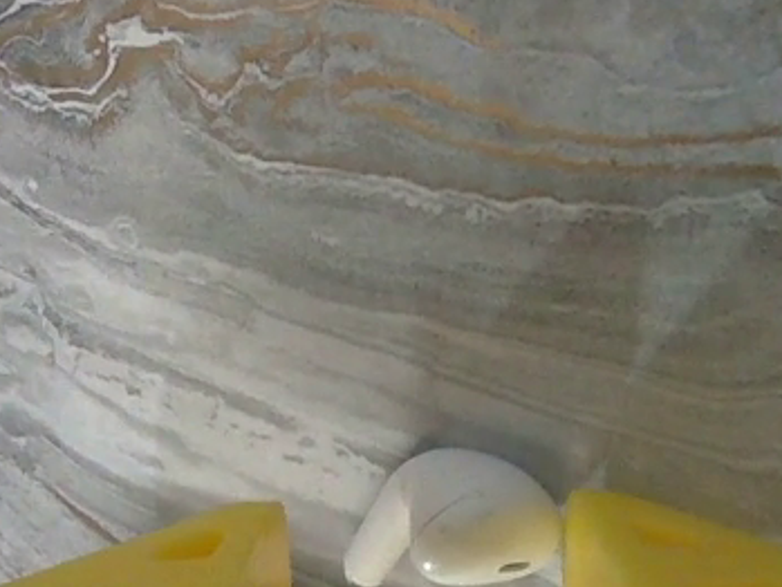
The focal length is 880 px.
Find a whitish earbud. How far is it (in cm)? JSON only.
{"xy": [476, 525], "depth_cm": 9.3}
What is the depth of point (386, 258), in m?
0.10
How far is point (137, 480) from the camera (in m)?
0.13
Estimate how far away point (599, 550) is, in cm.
7.8
